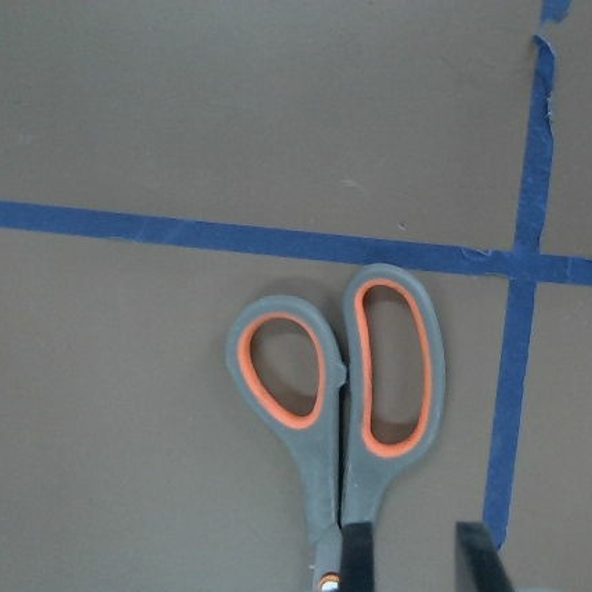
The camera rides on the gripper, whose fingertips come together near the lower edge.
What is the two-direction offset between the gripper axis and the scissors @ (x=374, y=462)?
Left: 10 millimeters / up: 2 millimeters.

